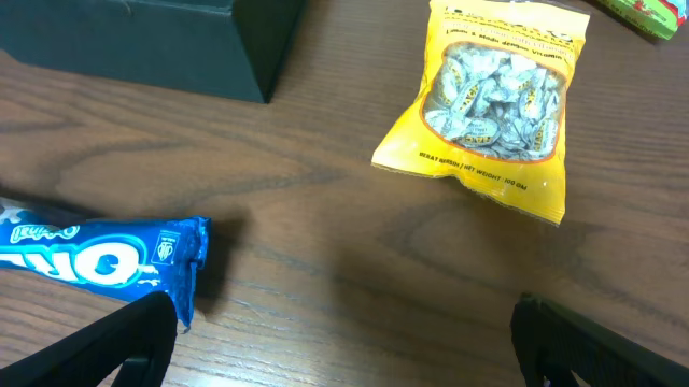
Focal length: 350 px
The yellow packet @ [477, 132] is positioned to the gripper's right.
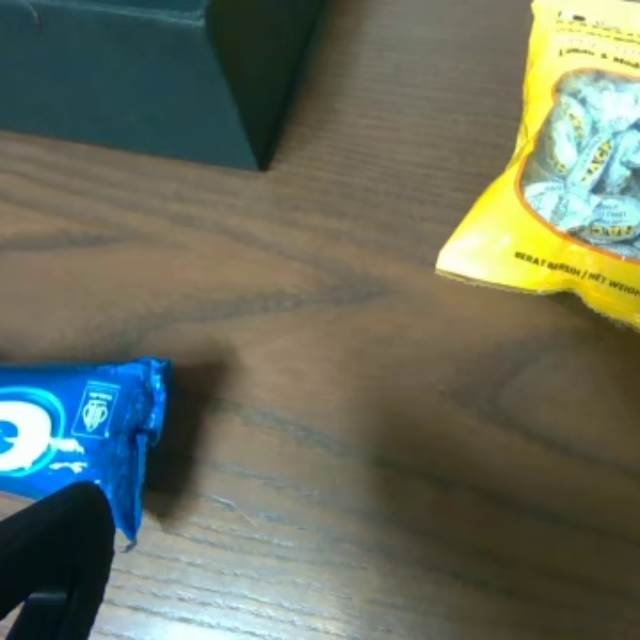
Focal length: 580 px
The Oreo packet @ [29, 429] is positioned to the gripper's left.
